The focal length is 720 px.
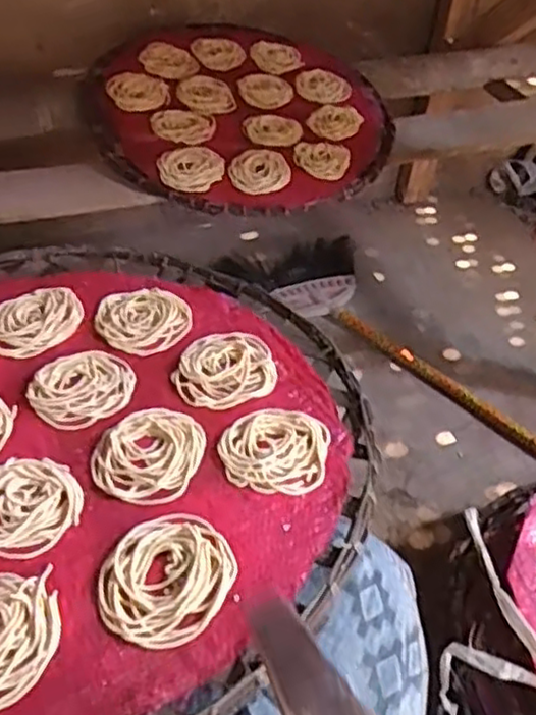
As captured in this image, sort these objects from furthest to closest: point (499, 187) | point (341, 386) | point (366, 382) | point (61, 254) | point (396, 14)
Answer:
point (499, 187), point (396, 14), point (366, 382), point (61, 254), point (341, 386)

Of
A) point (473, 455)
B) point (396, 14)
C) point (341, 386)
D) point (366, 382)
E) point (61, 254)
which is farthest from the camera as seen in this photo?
point (396, 14)

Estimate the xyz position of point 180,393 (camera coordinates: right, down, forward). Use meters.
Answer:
(-0.063, 0.026, 0.523)

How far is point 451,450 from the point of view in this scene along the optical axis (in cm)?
100.8

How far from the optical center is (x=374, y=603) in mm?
464

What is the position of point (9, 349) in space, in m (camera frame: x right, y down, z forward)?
(-0.189, -0.006, 0.533)

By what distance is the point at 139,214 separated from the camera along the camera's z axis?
134.3 centimetres

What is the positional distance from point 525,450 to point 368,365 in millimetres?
274

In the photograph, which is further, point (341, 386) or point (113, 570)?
point (341, 386)

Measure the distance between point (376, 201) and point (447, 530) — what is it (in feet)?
2.701

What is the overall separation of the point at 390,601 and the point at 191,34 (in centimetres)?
85.0

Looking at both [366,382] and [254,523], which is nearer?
[254,523]

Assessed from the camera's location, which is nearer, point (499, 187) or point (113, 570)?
point (113, 570)

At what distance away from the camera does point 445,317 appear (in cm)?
126.0

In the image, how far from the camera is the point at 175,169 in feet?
2.728

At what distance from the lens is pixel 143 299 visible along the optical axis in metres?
0.577

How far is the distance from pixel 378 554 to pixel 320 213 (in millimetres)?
985

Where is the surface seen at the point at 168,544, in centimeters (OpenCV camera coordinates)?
(-5.6, 10.6, 41.5)

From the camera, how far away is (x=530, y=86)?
113.4 cm

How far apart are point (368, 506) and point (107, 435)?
17.5cm

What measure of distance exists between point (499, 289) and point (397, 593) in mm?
946

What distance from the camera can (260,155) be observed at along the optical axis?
0.856 metres

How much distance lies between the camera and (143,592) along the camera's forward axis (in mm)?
398
